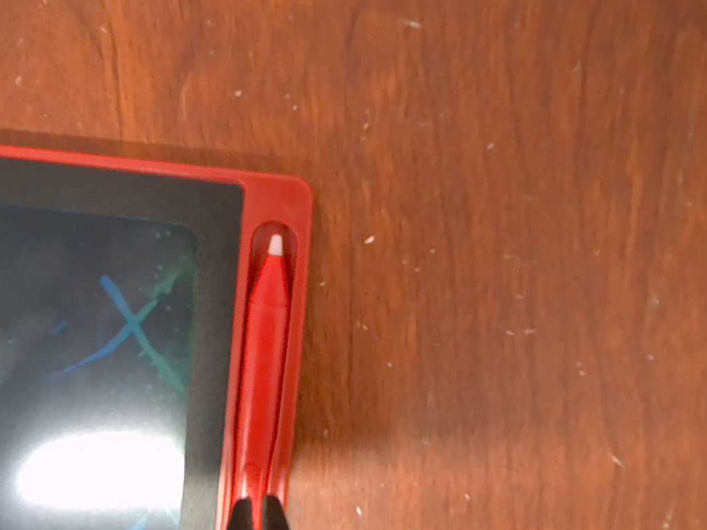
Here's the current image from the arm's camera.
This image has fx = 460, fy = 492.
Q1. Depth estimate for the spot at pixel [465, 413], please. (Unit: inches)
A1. 4.5 in

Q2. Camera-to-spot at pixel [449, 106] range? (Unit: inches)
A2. 4.0 in

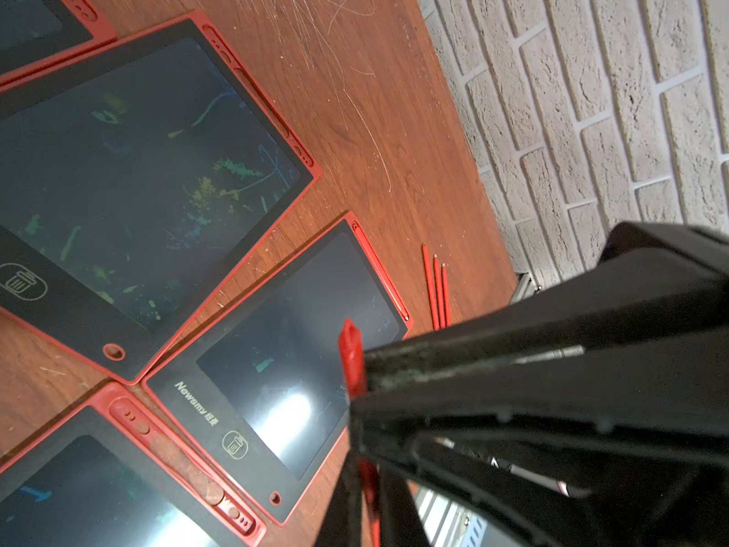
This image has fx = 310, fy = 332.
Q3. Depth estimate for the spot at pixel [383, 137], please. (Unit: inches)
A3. 14.7 in

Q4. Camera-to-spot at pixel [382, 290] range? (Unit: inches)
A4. 13.1 in

